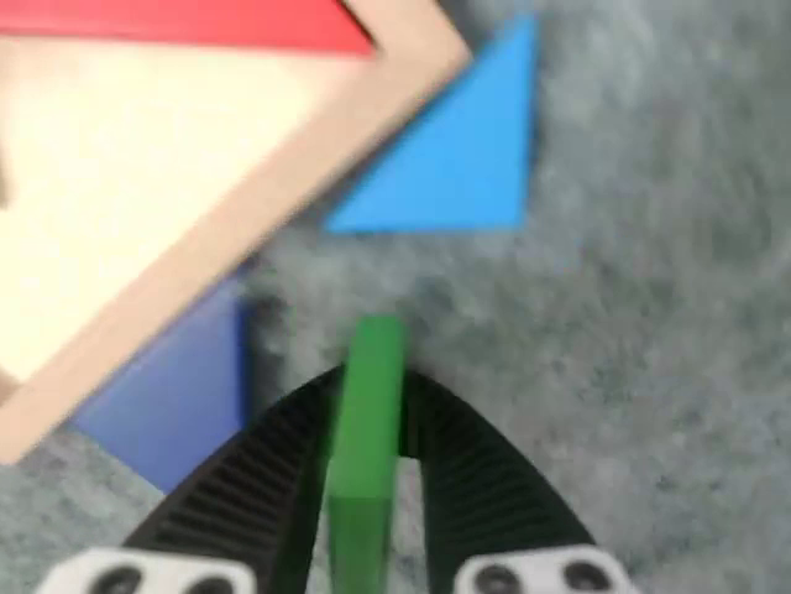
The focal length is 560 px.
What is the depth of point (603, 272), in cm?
10.6
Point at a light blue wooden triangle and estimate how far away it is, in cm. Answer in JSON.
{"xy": [451, 173], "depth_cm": 9.1}
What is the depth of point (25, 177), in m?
0.100
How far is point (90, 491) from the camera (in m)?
0.132
